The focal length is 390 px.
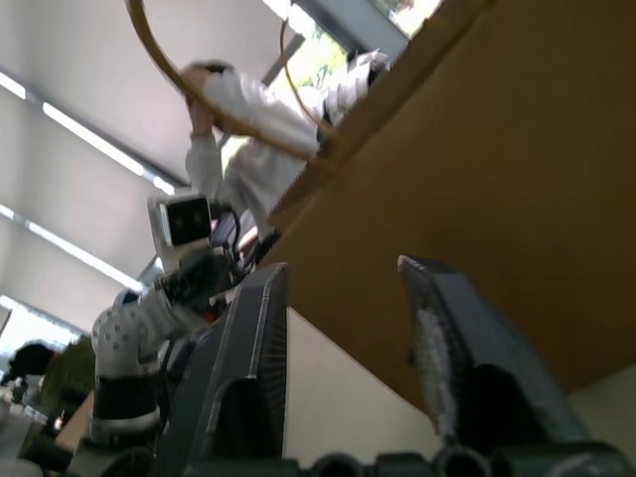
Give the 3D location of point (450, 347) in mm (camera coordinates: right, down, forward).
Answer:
(24, 18, 67)

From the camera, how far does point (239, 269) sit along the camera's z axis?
1.049 ft

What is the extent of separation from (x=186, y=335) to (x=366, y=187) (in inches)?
12.59

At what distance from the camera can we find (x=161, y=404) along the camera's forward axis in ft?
1.349

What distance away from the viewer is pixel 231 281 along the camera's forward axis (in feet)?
1.034

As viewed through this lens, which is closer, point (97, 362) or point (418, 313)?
point (418, 313)

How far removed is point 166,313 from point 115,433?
4.81 inches

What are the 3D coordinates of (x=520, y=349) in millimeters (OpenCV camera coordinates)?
(34, 18, 64)

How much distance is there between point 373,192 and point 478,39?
0.059m

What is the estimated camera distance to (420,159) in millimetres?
140

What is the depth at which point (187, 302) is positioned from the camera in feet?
1.080

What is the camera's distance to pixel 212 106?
0.690ft

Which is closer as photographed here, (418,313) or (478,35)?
(418,313)

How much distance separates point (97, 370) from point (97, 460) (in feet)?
0.261

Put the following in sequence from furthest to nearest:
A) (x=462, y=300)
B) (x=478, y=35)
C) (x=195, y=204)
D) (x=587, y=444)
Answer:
(x=195, y=204) → (x=478, y=35) → (x=462, y=300) → (x=587, y=444)

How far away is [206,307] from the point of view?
0.319 m

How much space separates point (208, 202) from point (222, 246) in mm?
48

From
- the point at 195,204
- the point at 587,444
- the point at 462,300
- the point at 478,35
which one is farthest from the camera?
the point at 195,204

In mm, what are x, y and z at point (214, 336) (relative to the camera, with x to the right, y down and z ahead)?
(-18, 18, 71)

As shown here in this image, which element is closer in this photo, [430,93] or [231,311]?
[231,311]

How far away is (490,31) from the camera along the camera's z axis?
0.121 metres

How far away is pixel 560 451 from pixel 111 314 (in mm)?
393

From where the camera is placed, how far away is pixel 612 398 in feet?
0.558
